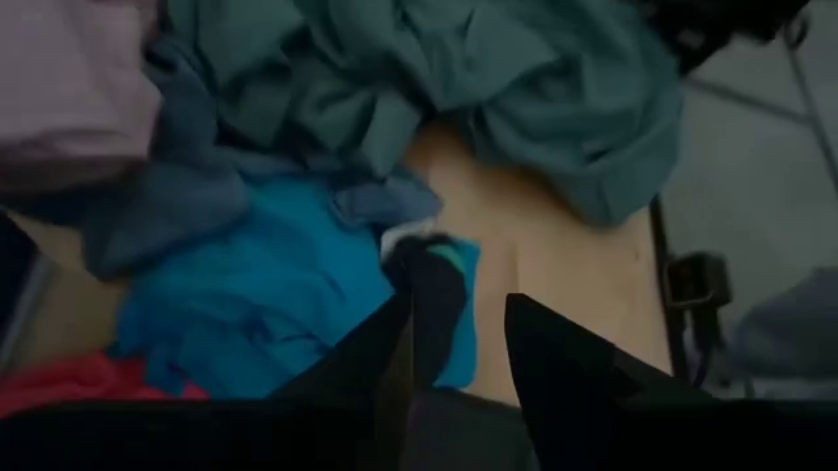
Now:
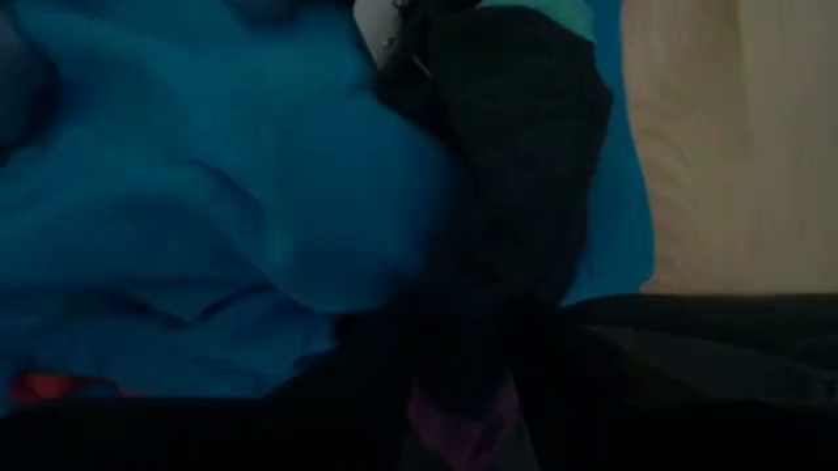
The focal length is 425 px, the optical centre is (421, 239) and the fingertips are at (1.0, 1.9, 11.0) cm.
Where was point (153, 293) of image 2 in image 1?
[271, 321]
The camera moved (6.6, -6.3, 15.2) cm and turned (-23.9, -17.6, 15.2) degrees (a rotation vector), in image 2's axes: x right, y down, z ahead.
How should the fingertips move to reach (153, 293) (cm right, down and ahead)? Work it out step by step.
Match in image 1: (271, 321)
Lens distortion: small
Corrected for the turn = (271, 321) rotated by (23.9, 17.6, -15.2) degrees = (410, 160)
Parallax in x = 410 − 153 = 257 px
Pixels from centre = 410 − 421 = -11 px
Depth = (focal length × move right − pixels from centre × move ahead) ÷ parallax = (425 × 6.6 − (-11) × 15.2) ÷ 257 = (2805 − (-167.2)) ÷ 257 = 2972.2 ÷ 257 = 11.6 cm
Right of the camera = (x − centre x) × depth ÷ focal length = (153 − 421) × 11.6 ÷ 425 = -7.3 cm
Down from the camera = (y − centre y) × depth ÷ focal length = (293 − 239) × 11.6 ÷ 425 = 1.5 cm
From the fingertips = (right, down, depth) − fingertips = (-7.3, 1.5, 11.6) − (1.0, 1.9, 11.0) = (-8.3, -0.4, 0.6) cm
Between the fingers? no
